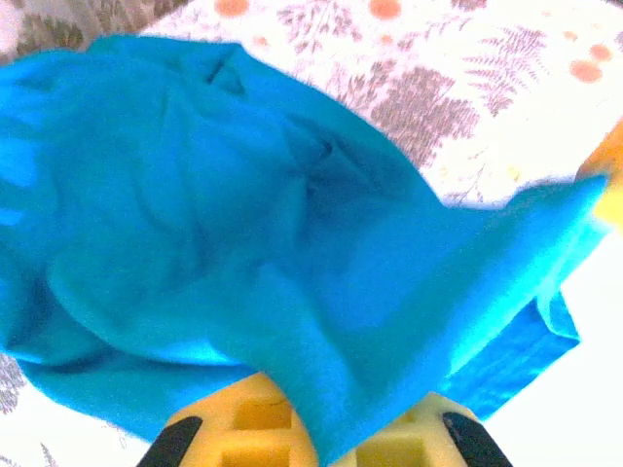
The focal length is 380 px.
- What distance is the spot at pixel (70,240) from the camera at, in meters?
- Approximately 0.299 m.
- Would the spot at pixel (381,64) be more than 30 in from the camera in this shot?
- No.
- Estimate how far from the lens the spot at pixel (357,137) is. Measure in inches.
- Approximately 13.5 in.
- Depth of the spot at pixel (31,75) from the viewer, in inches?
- Approximately 13.4 in.
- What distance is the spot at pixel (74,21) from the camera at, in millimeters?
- Approximately 371 mm.
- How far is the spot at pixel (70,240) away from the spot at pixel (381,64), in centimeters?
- Approximately 34.6 cm.
